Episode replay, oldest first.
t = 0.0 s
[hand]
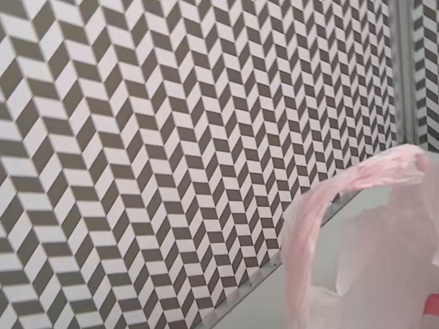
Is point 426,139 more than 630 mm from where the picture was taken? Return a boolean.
True
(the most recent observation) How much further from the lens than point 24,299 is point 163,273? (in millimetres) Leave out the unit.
117
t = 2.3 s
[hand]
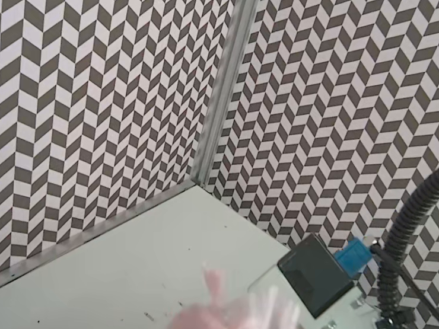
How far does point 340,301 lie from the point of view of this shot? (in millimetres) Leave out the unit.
208
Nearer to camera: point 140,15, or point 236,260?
point 140,15
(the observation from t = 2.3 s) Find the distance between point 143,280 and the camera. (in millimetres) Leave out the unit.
609
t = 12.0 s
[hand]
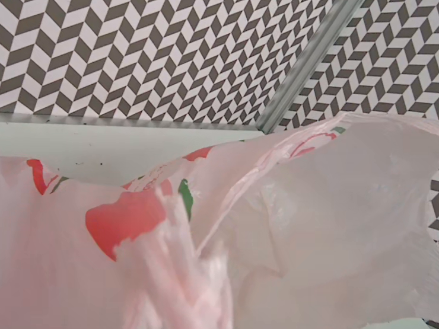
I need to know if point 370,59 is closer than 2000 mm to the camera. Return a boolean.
True
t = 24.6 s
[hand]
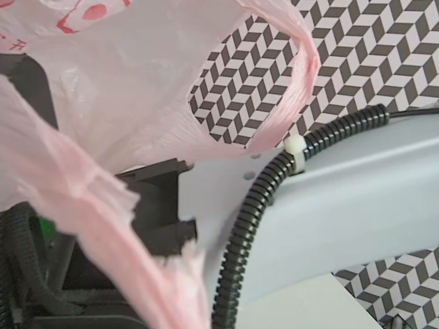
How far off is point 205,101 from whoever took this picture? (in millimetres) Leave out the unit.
807
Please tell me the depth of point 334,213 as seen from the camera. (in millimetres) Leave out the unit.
176
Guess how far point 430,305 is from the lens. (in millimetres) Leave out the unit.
732
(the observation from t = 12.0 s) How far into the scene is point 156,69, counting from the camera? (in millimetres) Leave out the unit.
592
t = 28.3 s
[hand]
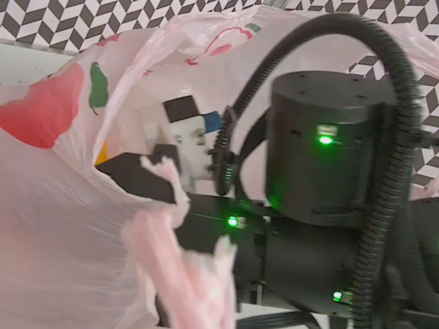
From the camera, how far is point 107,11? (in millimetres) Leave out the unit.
578
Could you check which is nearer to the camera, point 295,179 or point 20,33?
point 295,179
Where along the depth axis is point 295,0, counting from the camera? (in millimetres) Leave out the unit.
786
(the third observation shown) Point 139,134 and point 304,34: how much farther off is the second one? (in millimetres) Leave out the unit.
174
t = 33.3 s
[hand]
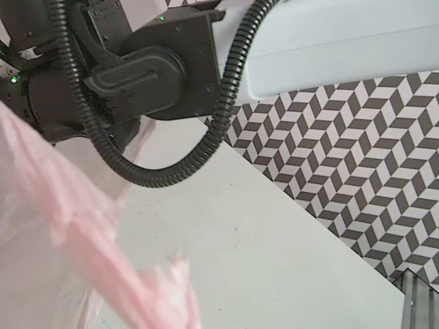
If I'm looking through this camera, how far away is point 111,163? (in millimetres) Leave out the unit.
238
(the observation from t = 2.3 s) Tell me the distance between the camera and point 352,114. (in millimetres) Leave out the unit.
712
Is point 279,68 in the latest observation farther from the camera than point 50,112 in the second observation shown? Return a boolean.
False
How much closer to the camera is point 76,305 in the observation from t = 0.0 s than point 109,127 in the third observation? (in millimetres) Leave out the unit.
81
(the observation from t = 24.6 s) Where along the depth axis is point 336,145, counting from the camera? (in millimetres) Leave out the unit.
186
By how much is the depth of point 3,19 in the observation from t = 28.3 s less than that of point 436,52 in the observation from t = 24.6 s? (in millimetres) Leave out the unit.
135
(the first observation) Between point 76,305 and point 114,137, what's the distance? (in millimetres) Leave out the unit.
190
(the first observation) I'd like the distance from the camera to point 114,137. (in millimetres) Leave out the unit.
463
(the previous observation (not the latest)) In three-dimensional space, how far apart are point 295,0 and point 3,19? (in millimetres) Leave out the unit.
546
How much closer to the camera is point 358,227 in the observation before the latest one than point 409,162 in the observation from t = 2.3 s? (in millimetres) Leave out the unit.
473
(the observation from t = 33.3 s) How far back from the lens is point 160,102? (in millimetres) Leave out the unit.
234
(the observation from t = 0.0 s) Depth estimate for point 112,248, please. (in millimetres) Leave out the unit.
494
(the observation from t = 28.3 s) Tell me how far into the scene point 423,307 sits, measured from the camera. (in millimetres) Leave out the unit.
205
